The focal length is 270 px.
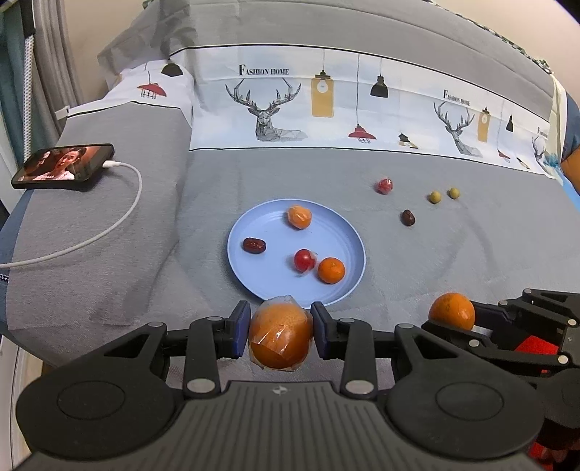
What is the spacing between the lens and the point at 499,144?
716 mm

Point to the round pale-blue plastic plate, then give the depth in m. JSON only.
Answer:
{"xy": [268, 220], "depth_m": 0.423}

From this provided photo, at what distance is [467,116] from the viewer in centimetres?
66.6

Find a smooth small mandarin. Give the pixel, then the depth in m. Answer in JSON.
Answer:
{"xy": [330, 270], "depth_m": 0.353}

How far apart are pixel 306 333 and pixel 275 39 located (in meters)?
0.664

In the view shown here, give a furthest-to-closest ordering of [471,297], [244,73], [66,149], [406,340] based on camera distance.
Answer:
[244,73] → [471,297] → [66,149] → [406,340]

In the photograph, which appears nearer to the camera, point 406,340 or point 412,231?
point 406,340

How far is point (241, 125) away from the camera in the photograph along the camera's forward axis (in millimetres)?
612

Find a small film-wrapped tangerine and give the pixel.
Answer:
(299,216)

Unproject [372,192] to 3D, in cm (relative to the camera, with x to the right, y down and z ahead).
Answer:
(17.6, -9.9, 50.5)

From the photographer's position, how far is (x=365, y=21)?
498 millimetres

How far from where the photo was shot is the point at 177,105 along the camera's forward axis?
448mm

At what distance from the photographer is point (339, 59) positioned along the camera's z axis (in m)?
0.567

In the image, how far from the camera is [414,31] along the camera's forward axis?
50.8 cm

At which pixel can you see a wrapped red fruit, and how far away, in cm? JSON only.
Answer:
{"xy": [384, 185], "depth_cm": 49.3}

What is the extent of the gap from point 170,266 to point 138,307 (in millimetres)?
103

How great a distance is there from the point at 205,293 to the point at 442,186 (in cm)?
55.1

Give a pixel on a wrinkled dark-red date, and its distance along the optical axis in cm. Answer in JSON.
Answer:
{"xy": [254, 245], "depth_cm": 37.5}

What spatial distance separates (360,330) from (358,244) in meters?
0.309

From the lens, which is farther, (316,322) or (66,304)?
(66,304)

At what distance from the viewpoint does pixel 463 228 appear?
46.0 centimetres

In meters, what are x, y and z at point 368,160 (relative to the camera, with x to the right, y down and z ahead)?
(0.195, -0.188, 0.576)
